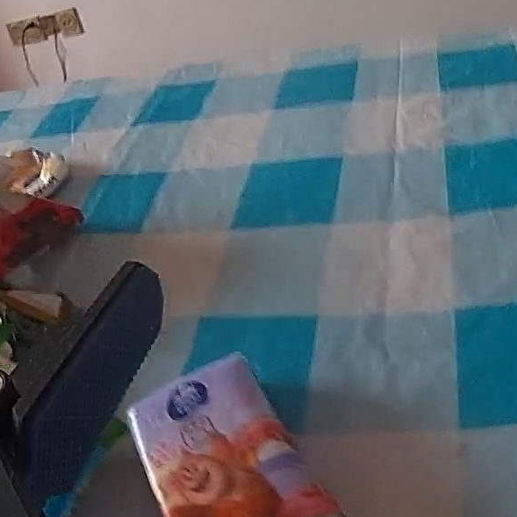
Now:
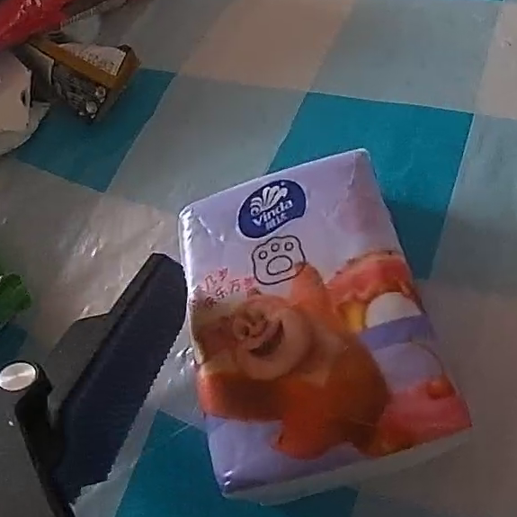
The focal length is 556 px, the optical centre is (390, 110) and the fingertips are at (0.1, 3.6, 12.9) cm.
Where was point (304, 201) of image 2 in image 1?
[207, 393]
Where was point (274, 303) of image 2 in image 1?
[200, 458]
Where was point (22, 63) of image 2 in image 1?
out of view
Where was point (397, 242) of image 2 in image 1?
[271, 410]
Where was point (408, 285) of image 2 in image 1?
[283, 435]
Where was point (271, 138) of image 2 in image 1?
[180, 354]
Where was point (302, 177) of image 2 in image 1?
[203, 377]
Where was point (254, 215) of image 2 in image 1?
[176, 406]
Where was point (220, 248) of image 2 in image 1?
[158, 429]
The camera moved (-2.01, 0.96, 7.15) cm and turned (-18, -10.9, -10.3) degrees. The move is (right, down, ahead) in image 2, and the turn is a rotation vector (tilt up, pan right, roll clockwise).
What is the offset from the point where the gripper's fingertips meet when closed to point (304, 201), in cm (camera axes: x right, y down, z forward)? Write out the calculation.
Same point in image 1: (207, 393)
Lens distortion: too large to triangulate
Estimated depth ≈ 12.7 cm
Right of the camera = (x − centre x) × depth ÷ focal length = (304 − 390) × 12.7 ÷ 556 = -2.0 cm
Down from the camera = (y − centre y) × depth ÷ focal length = (201 − 110) × 12.7 ÷ 556 = 2.1 cm
Offset = (right, down, depth) − fingertips = (-2.0, 2.1, 12.7) − (0.1, 3.6, 12.9) = (-2.1, -1.5, -0.2) cm
If I closed now, would that point be between the fingertips? maybe
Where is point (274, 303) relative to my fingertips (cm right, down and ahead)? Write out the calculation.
Same point in image 1: (200, 458)
Lens distortion: too large to triangulate
Estimated depth ≈ 11.1 cm
Right of the camera ≈ -2.4 cm
Down from the camera ≈ 4.1 cm
Offset = (right, down, depth) − fingertips = (-2.4, 4.1, 11.1) − (0.1, 3.6, 12.9) = (-2.5, 0.5, -1.8) cm
If I closed now, would that point be between the fingertips? maybe
